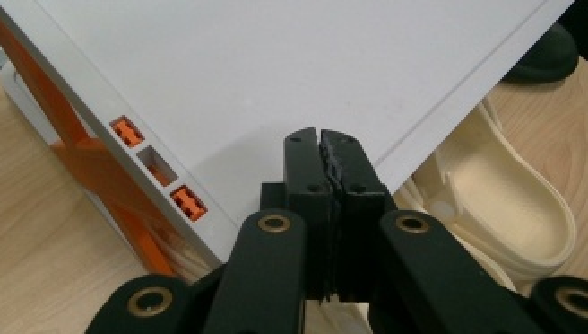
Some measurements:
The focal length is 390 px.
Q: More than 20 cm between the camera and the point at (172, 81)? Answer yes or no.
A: No.
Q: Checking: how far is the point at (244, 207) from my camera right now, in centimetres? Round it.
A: The point at (244, 207) sits about 11 cm away.
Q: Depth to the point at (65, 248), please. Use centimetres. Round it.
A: About 24 cm from the camera.
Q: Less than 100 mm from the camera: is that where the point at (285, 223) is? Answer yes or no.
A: Yes.
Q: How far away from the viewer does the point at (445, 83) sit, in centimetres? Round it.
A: 14 cm.
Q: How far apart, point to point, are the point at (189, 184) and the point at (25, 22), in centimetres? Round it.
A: It's about 7 cm.
